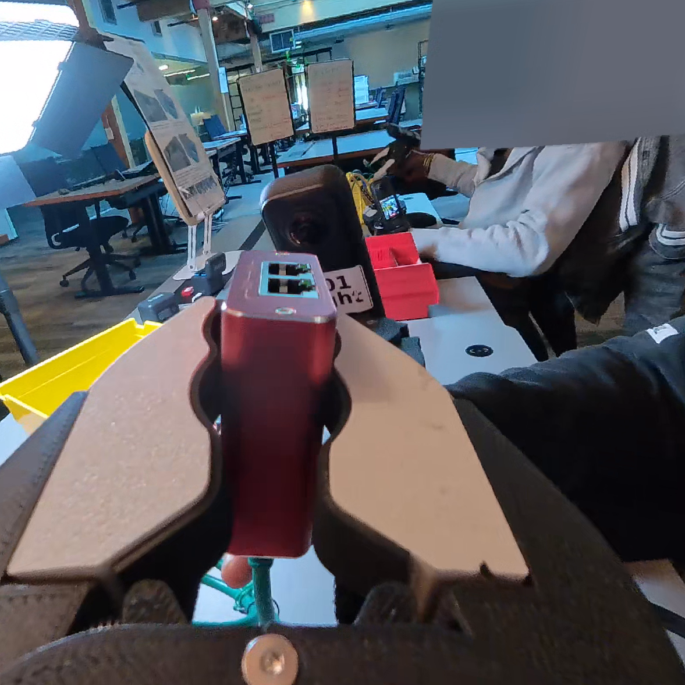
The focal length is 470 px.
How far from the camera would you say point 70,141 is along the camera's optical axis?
674 mm

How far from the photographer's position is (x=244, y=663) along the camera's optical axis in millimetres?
49

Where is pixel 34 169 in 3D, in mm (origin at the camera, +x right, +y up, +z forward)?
(-2379, 1332, 3275)

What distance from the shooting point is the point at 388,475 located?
79mm

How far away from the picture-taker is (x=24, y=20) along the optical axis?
0.46m

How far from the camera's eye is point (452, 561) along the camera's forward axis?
6.7cm

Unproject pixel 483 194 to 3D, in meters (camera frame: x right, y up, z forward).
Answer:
(0.304, 0.335, 1.128)

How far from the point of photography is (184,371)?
0.311 ft

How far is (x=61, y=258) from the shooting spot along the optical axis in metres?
4.49

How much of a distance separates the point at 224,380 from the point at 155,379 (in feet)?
0.05

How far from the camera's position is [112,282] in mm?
3552

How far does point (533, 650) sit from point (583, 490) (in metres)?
0.38

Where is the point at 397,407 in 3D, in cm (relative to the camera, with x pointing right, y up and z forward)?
(0.9, -1.2, 9.3)

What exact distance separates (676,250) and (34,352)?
3.829 feet

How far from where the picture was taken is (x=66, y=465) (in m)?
0.07

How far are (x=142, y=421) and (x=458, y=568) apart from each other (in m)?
0.06
